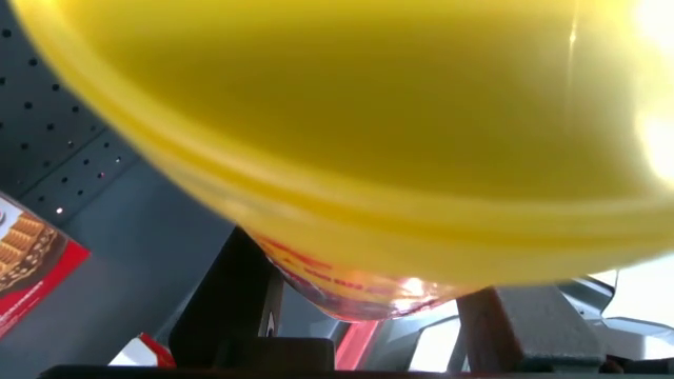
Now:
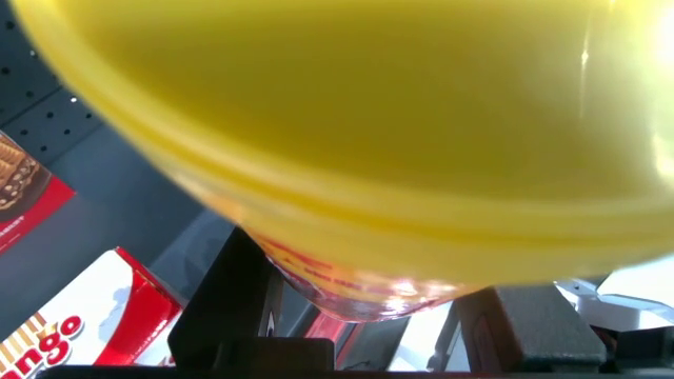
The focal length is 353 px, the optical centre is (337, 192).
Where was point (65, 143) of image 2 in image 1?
[79, 203]
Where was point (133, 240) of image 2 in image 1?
[149, 296]
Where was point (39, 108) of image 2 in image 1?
[54, 175]
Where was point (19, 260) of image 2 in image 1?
[39, 324]
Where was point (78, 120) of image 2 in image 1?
[90, 180]
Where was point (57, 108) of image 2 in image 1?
[71, 173]
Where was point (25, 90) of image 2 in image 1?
[42, 160]
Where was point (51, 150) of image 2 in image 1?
[65, 210]
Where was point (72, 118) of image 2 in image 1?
[84, 179]
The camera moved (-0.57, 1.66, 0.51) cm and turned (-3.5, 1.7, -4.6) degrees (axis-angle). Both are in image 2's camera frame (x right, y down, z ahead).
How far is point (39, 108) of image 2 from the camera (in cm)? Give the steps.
In image 1: (54, 175)
Lens distortion: small
With the camera's turn undone = (54, 175) rotated by (3.5, -1.7, 4.6) degrees = (38, 129)
Disparity in y = 129 - 108 = 21 px
Pixels from centre = 129 - 192 = -63 px
Depth = (focal length × move down - pixels from centre × move ahead) / disparity = (353 × 1.66 - (-63) × 0.51) / 21 = (585.98 - (-32.13)) / 21 = 618.11 / 21 = 29.4 cm
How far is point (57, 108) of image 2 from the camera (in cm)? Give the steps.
In image 1: (71, 173)
Lens distortion: small
With the camera's turn undone = (71, 173) rotated by (3.5, -1.7, 4.6) degrees = (56, 128)
Disparity in y = 128 - 108 = 20 px
Pixels from centre = 128 - 192 = -64 px
Depth = (focal length × move down - pixels from centre × move ahead) / disparity = (353 × 1.66 - (-64) × 0.51) / 20 = (585.98 - (-32.64)) / 20 = 618.62 / 20 = 30.9 cm
